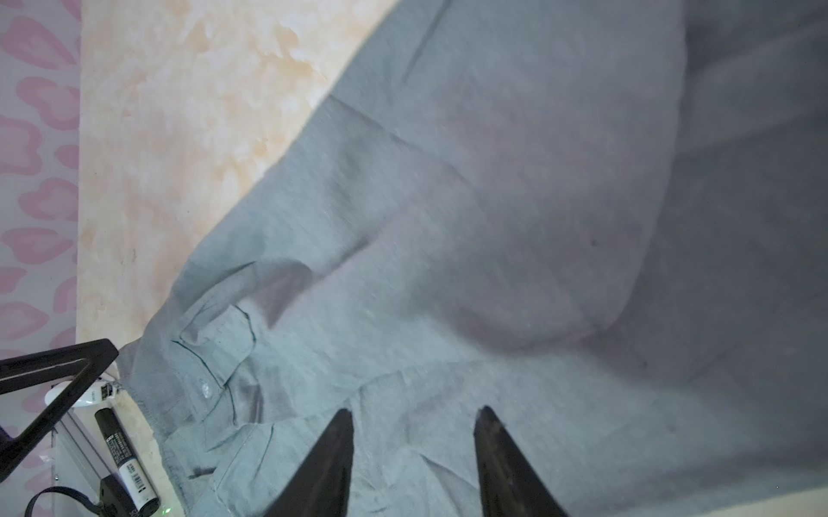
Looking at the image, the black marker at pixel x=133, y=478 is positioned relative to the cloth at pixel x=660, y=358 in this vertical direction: down.
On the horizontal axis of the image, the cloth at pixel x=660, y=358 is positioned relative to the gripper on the right.
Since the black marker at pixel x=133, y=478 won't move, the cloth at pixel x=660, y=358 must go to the left in the image to meet it.
